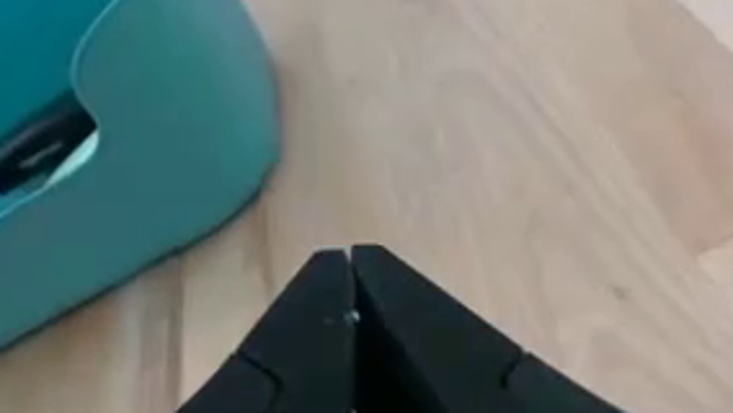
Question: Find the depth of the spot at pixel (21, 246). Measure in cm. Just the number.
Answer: 30.5

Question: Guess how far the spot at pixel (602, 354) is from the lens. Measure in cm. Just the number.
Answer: 21.0

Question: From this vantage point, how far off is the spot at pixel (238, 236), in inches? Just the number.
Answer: 11.8

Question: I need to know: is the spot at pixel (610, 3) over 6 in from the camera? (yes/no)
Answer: yes

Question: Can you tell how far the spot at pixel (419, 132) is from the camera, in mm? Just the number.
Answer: 287

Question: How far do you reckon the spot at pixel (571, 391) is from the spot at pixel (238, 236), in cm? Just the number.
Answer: 23.8

